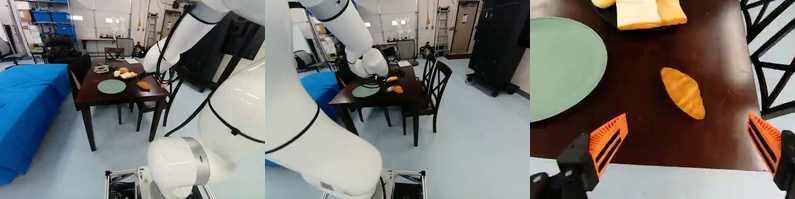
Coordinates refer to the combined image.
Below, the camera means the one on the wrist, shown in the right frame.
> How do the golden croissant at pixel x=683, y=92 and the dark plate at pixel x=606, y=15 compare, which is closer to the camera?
Pretty sure it's the golden croissant.
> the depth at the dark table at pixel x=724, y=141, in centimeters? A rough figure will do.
Maybe 33 centimeters.
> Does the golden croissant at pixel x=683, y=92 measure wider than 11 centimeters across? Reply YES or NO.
NO
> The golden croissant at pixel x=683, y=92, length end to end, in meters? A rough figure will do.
Roughly 0.14 meters.
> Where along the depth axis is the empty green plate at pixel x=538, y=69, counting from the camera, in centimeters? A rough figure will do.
I'd estimate 31 centimeters.
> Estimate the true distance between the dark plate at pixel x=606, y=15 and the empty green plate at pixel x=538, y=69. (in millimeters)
~206 millimeters
